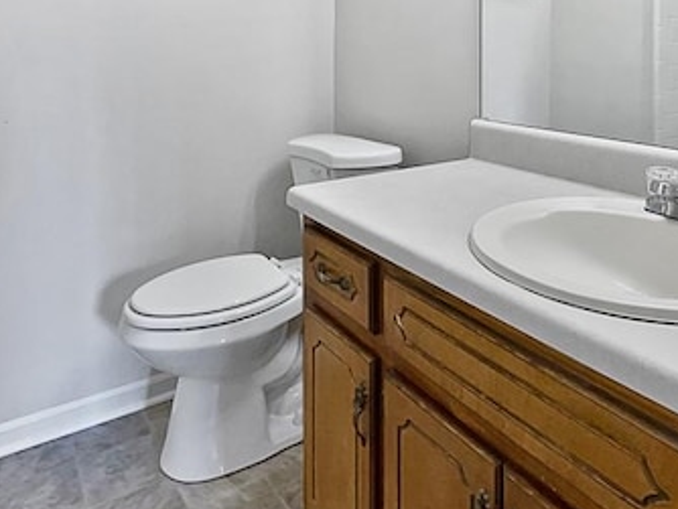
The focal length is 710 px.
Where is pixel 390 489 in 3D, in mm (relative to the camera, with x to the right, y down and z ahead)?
(85, 371, 1133)

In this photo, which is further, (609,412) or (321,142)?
(321,142)

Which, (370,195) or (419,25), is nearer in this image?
(370,195)

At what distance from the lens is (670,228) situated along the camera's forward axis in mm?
1003

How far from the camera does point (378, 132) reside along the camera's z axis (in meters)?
2.17

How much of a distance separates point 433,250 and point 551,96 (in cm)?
73

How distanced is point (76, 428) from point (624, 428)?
6.05ft

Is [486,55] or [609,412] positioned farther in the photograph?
[486,55]

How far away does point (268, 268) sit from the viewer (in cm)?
196

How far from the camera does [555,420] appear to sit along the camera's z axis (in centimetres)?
76

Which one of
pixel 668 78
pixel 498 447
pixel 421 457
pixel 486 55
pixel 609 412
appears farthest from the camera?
pixel 486 55

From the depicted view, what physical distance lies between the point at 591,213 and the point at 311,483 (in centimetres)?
76

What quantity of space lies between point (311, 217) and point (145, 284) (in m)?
0.84

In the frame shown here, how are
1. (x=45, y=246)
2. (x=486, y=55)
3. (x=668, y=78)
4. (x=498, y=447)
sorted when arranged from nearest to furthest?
(x=498, y=447) < (x=668, y=78) < (x=486, y=55) < (x=45, y=246)

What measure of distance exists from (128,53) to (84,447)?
112cm

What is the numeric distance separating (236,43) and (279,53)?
15cm

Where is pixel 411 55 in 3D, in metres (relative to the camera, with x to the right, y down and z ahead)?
(0.21, -0.57, 2.00)

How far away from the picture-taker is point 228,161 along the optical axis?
7.40 feet

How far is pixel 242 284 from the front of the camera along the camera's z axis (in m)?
1.86

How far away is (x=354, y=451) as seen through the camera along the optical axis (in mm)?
1227

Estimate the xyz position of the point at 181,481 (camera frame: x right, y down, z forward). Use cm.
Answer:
(-40, 58, 189)

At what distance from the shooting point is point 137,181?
2.12m

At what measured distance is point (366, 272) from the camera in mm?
1135
